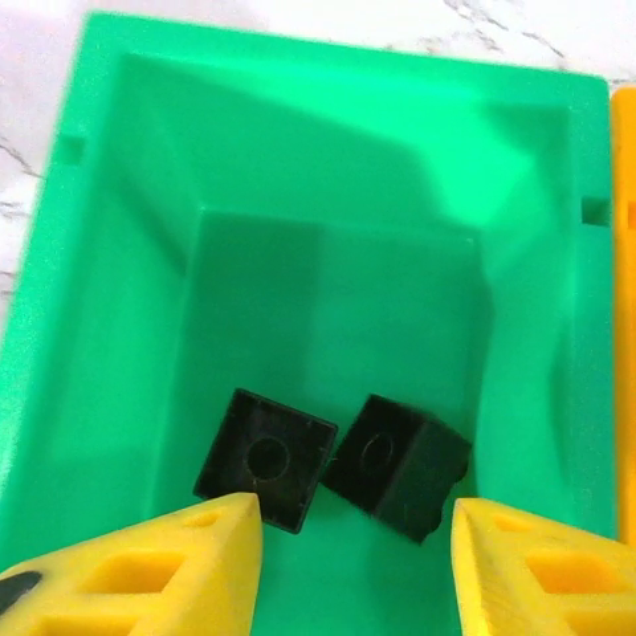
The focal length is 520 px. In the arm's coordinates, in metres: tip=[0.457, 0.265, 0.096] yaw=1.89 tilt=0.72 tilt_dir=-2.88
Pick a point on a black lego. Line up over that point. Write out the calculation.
Black lego: at (398, 464)
Going straight down, the gripper lands at: (348, 507)
Offset right in the picture ≈ 0.013 m
Offset up in the picture ≈ 0.011 m
Picture right, in the arm's axes = (cos(yaw), sin(yaw)) = (cos(1.89), sin(1.89)) = (-0.314, 0.949)
Picture up, in the arm's axes = (-sin(yaw), cos(yaw)) = (-0.949, -0.314)
Move = offset right × picture right + offset up × picture up = 0.013 × (-0.314, 0.949) + 0.011 × (-0.949, -0.314) = (-0.015, 0.009) m
New position = tip + move = (0.457, 0.265) + (-0.015, 0.009) = (0.442, 0.274) m
Distance to move = √((-0.015)² + 0.009²) = 0.017 m
Lined up to begin with (within 0.02 m)? 0.017 < 0.02, so yes
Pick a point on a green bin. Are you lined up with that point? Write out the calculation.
Green bin: at (330, 54)
Going straight down, the gripper lands at: (348, 507)
Offset right in the picture ≈ -0.008 m
Offset up in the picture ≈ 0.098 m
Picture right, in the arm's axes = (cos(yaw), sin(yaw)) = (cos(1.89), sin(1.89)) = (-0.314, 0.949)
Picture up, in the arm's axes = (-sin(yaw), cos(yaw)) = (-0.949, -0.314)
Move = offset right × picture right + offset up × picture up = -0.008 × (-0.314, 0.949) + 0.098 × (-0.949, -0.314) = (-0.090, -0.038) m
New position = tip + move = (0.457, 0.265) + (-0.090, -0.038) = (0.367, 0.227) m
Distance to move = √((-0.090)² + (-0.038)²) = 0.098 m
Lined up (within 0.02 m)? 0.098 ≥ 0.02, so no
